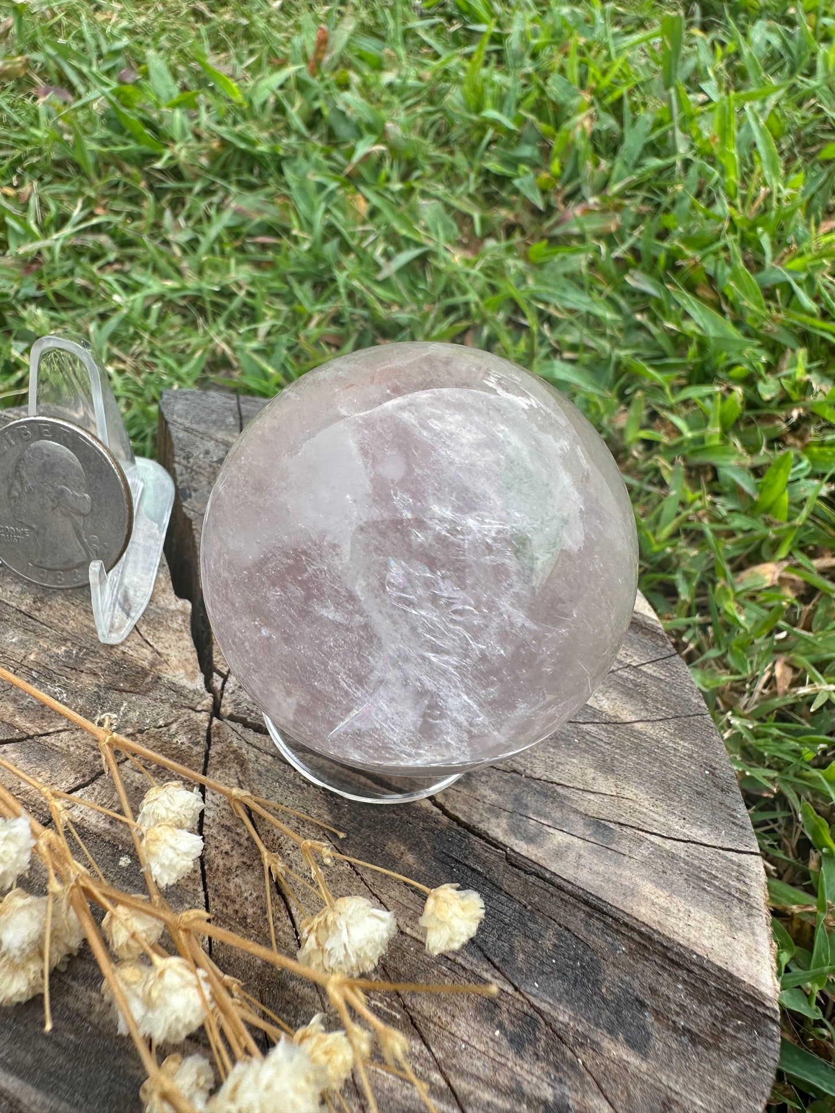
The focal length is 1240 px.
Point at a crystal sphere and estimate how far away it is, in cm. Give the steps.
Pixel: (418, 560)
Edges: (204, 590), (635, 530)
Size in pixels = sqrt((635 - 204)**2 + (590 - 530)**2) = 435 px
Real size ~ 6.0 cm
Distance from the camera = focal length * real size / size in pixels = 1240 * 6.0 / 435 = 17.1 cm
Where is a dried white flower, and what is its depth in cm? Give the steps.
Pixel: (163, 997)
Edges: (105, 983), (204, 1013)
Size in pixels = sqrt((204 - 105)**2 + (1013 - 983)**2) = 103 px
Real size ~ 1.3 cm
Distance from the camera = focal length * real size / size in pixels = 1240 * 1.3 / 103 = 15.7 cm
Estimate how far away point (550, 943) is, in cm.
18.7
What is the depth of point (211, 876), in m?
0.187
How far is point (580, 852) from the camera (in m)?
0.195
